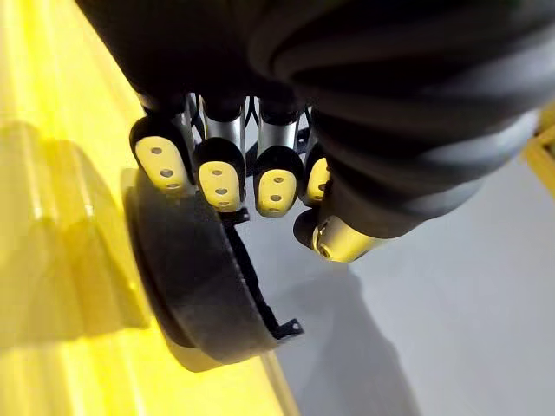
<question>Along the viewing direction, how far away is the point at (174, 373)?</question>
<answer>approx. 11.8 centimetres</answer>
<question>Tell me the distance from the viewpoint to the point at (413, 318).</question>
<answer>approx. 53.0 centimetres</answer>
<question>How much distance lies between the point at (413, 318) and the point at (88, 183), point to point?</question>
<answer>approx. 58.3 centimetres</answer>
